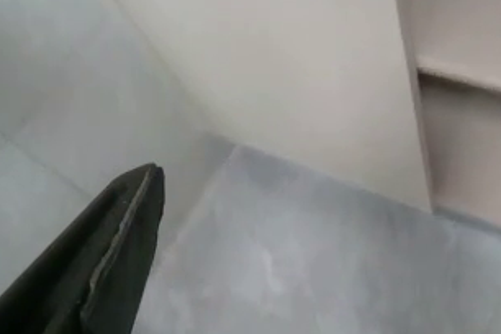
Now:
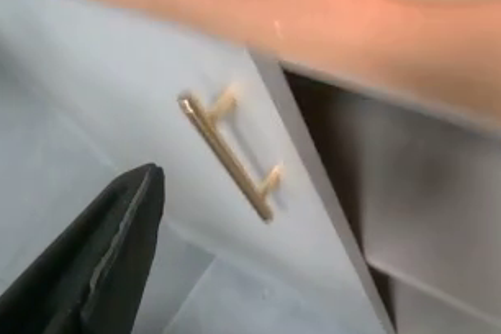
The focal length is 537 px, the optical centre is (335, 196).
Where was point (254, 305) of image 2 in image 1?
[279, 199]
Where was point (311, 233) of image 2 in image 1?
[371, 20]
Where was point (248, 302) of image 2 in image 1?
[272, 197]
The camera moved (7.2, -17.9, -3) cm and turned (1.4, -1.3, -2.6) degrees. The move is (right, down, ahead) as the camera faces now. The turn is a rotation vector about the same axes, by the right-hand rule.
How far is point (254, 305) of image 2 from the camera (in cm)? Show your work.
Match in image 1: (279, 199)
Lens distortion: small
Corrected for the turn = (279, 199) rotated by (-1.4, 1.3, 2.6) degrees = (291, 210)
Disparity in y = 210 − 305 = -95 px
Pixels from centre = 210 − 196 = 14 px
Depth = (focal length × move down − pixels from centre × move ahead) ÷ disparity = (537 × (-17.9) − 14 × (-3)) ÷ (-95) = (-9612.3 − (-42)) ÷ (-95) = -9570.3 ÷ (-95) = 100.7 cm
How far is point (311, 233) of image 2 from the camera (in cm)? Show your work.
Match in image 1: (371, 20)
Lens distortion: small
Corrected for the turn = (371, 20) rotated by (-1.4, 1.3, 2.6) degrees = (391, 36)
Disparity in y = 36 − 233 = -197 px
Pixels from centre = 36 − 196 = -160 px
Depth = (focal length × move down − pixels from centre × move ahead) ÷ disparity = (537 × (-17.9) − (-160) × (-3)) ÷ (-197) = (-9612.3 − 480) ÷ (-197) = -10092.3 ÷ (-197) = 51.2 cm
